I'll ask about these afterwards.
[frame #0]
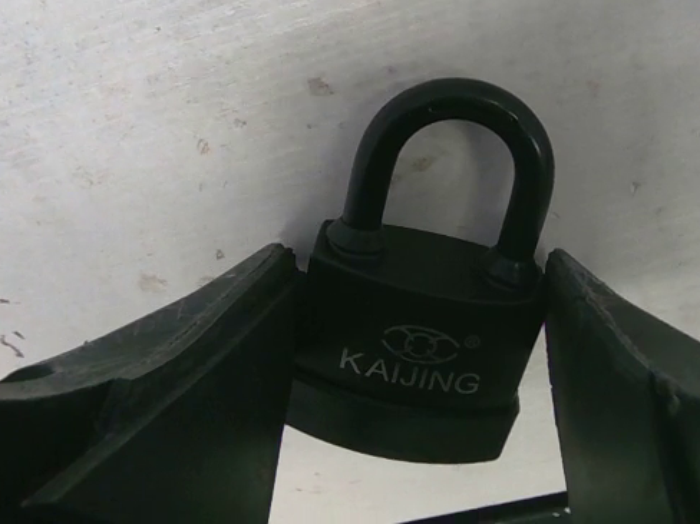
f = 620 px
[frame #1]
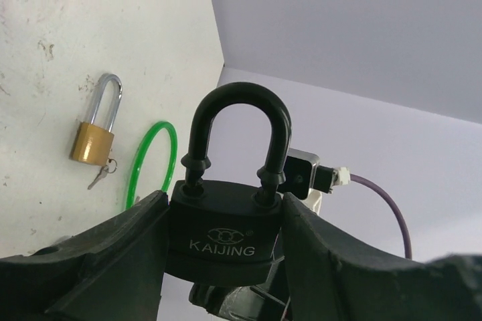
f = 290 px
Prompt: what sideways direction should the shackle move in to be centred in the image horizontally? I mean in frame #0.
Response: left

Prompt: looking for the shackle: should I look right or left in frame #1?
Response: left

